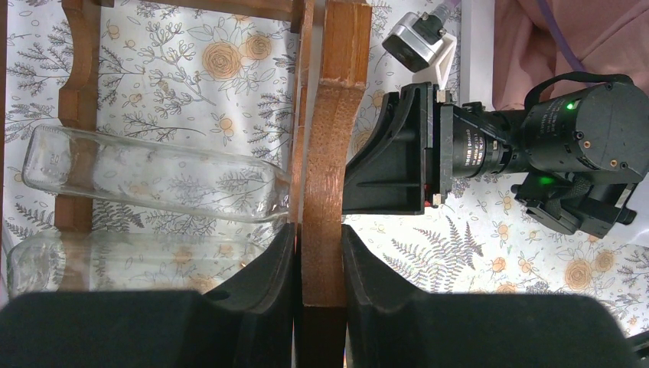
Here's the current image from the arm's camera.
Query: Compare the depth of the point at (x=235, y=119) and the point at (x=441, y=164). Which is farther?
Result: the point at (x=235, y=119)
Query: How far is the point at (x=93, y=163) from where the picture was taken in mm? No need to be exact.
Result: 330 mm
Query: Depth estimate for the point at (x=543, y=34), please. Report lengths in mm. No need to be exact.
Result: 365 mm
